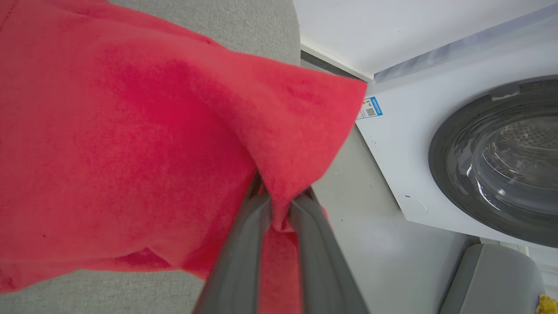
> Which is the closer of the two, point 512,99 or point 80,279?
Point 80,279
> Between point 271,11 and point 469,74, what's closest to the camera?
Point 271,11
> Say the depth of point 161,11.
0.170 m
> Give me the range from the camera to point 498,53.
0.352 m
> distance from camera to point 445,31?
0.482 m
